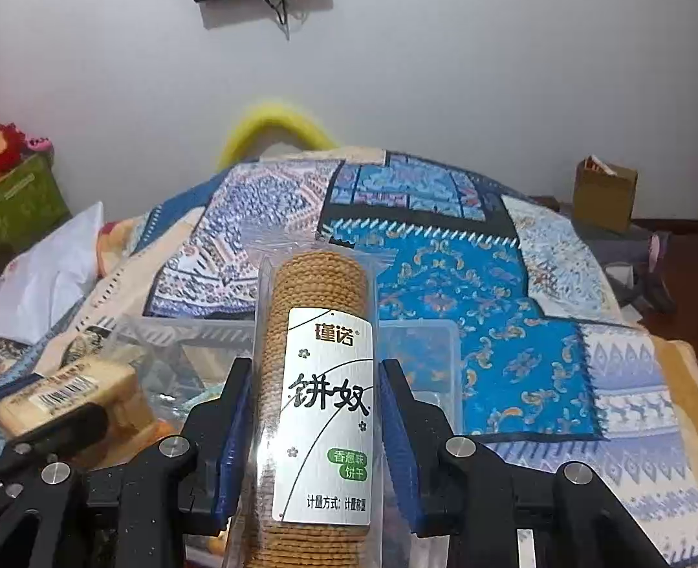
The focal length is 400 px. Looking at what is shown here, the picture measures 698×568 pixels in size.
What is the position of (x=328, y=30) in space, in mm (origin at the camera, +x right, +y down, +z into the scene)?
(-45, -763, 1034)

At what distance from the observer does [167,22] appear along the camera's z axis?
99.8 cm

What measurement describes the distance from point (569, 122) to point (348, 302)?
140.6 centimetres

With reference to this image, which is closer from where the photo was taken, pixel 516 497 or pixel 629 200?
pixel 516 497

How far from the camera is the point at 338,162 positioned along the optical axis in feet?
1.851

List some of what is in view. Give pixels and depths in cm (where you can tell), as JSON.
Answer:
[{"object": "clear box", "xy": [420, 357]}, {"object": "cardboard box", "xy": [605, 192], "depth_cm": 99.2}, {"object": "toast pack", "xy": [71, 395], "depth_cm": 14.6}]

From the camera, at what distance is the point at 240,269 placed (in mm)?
425

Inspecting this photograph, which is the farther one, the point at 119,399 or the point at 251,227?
the point at 251,227

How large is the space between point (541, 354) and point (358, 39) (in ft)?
3.597

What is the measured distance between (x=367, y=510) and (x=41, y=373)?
41.3cm

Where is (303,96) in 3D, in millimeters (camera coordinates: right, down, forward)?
(-135, -596, 1170)

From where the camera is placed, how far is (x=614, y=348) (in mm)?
294

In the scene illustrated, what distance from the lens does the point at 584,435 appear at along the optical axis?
24.1 cm

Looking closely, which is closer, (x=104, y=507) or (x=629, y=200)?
(x=104, y=507)

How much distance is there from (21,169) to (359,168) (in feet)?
4.670

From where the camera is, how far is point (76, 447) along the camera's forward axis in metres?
0.127

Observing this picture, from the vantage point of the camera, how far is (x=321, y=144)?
4.103 ft

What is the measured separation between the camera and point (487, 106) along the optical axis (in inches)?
45.47
